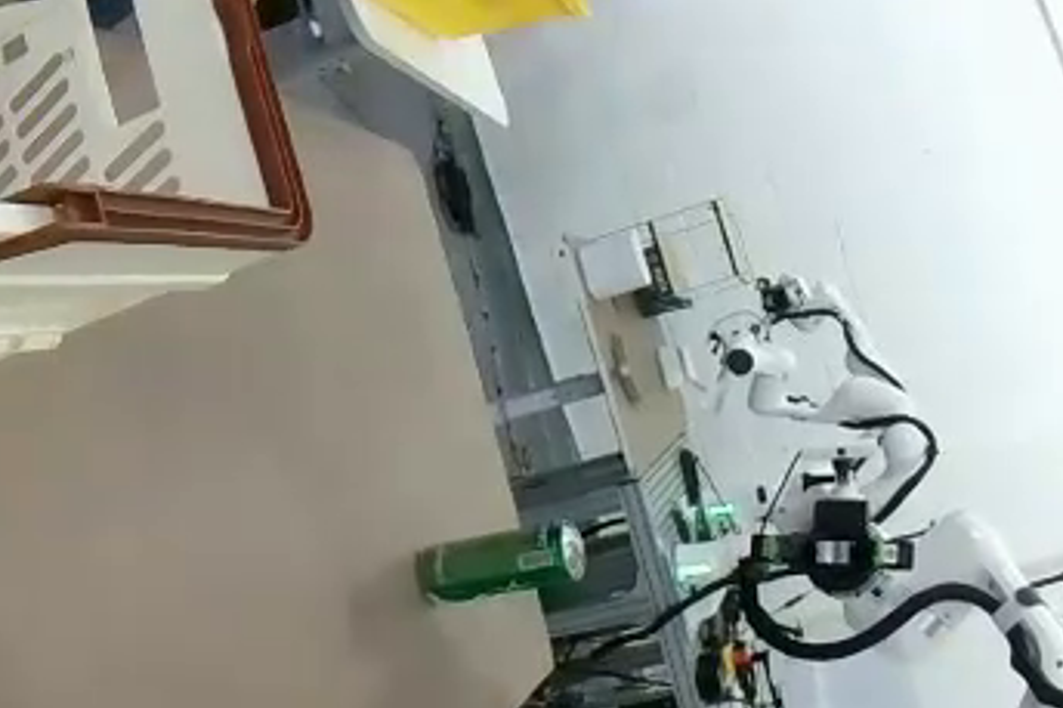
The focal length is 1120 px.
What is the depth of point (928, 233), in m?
3.736
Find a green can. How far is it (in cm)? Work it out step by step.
Position in the image: (461, 570)
Edge pixels: (418, 577), (583, 551)
Span in the image = √((583 - 418)² + (577 - 551)²) = 167 px
Actual span ≈ 14.8 cm
Depth = focal length · actual span / span in the image = 1120 · 14.8 / 167 = 99.3 cm
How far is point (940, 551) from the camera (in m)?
1.033
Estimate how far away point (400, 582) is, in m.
0.944
